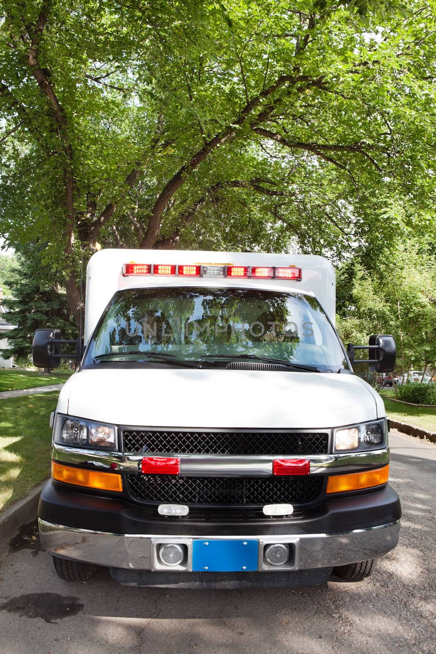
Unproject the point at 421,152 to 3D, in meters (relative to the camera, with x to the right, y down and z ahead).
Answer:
(5.17, -4.42, 14.57)

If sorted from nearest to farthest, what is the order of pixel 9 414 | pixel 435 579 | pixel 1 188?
1. pixel 435 579
2. pixel 9 414
3. pixel 1 188

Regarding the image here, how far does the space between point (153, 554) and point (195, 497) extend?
14.9 inches

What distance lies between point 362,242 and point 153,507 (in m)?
18.4

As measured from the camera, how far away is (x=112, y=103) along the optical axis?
51.2 ft

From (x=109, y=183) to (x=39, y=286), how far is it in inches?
875

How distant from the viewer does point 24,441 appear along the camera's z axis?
28.1 ft

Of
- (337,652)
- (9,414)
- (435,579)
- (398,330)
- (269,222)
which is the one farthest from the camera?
(269,222)

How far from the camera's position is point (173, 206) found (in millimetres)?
20516

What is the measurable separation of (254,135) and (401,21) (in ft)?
14.6

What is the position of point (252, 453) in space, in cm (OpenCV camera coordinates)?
(19, 71, 322)

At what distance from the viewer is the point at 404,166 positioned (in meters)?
15.1

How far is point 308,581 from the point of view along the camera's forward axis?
10.7 feet

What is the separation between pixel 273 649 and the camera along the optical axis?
10.1ft

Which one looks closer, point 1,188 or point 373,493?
point 373,493

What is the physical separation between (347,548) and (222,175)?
15.7 m

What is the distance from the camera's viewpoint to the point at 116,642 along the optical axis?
3172mm

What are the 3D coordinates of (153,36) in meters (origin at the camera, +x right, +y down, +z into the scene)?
(-1.21, -5.39, 10.67)

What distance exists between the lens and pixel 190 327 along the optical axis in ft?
14.6

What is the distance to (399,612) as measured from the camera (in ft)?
11.7

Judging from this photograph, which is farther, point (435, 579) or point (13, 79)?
point (13, 79)

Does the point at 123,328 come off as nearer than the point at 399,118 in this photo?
Yes

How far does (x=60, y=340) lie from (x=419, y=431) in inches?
381
